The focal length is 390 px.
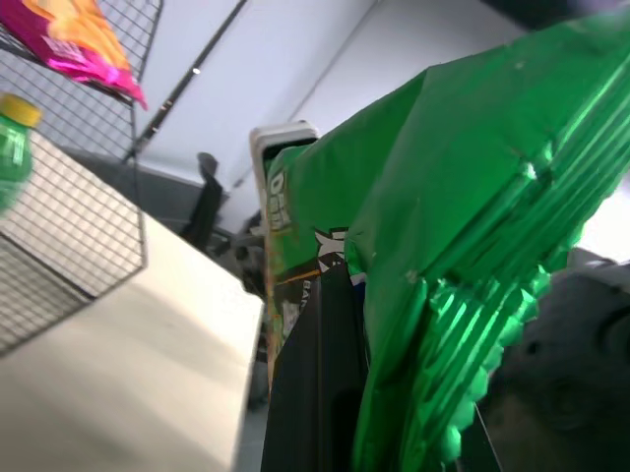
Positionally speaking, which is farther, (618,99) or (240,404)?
(240,404)

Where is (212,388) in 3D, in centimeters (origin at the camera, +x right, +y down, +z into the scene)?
(-11.9, 17.0, 44.0)

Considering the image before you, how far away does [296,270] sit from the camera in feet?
0.43

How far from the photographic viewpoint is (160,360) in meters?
0.42

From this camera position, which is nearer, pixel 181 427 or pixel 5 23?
pixel 5 23

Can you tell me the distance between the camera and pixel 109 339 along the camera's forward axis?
1.284 feet

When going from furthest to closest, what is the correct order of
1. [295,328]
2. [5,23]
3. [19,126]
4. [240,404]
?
[240,404] → [19,126] → [5,23] → [295,328]

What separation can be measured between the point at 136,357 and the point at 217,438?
0.12 meters

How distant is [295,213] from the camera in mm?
131

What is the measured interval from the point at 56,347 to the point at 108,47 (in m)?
0.26

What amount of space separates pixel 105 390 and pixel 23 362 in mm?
68

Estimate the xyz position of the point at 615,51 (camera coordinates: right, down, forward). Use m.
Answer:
(0.042, -0.027, 0.053)

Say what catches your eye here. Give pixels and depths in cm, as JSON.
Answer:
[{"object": "bag", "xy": [472, 197], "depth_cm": 6.0}]

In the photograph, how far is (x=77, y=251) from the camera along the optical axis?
47.8 cm

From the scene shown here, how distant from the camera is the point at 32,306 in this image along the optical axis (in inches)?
14.06

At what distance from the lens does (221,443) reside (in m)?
0.38

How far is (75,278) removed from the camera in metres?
0.43

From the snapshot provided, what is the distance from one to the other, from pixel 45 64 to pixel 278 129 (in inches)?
6.46
